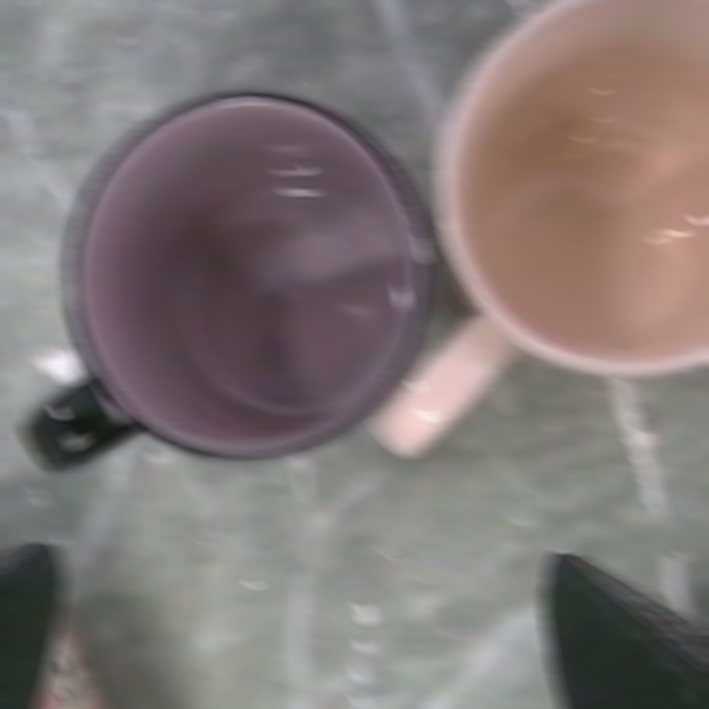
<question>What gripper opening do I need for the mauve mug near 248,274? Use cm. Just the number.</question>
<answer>8.8</answer>
